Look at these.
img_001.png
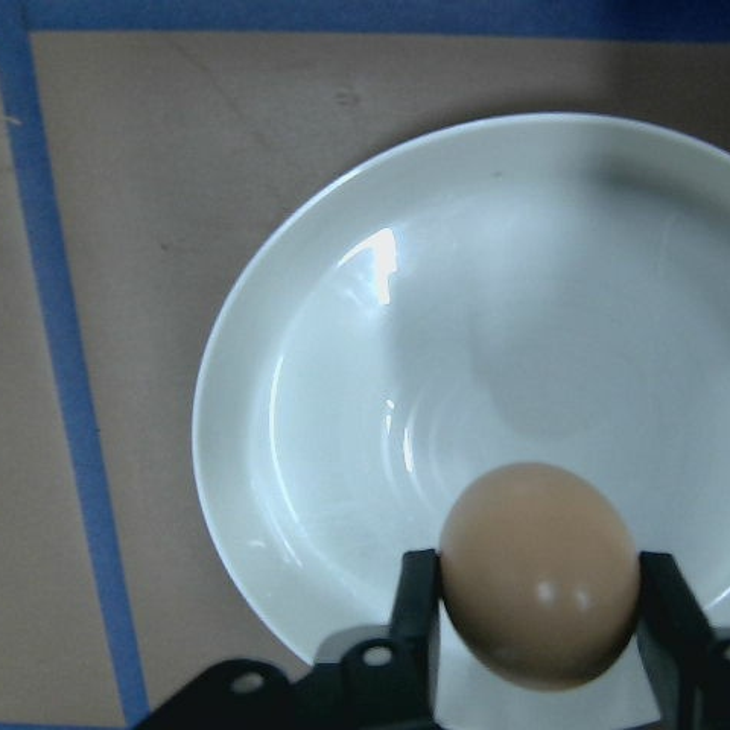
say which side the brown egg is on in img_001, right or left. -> right
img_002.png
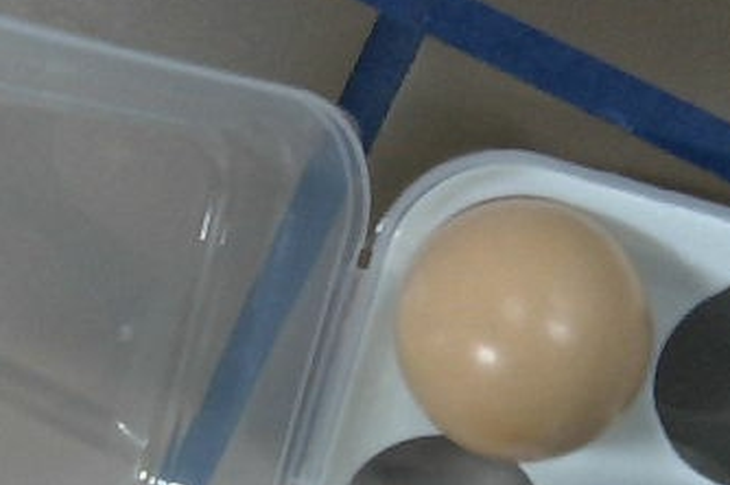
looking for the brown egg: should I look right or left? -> right
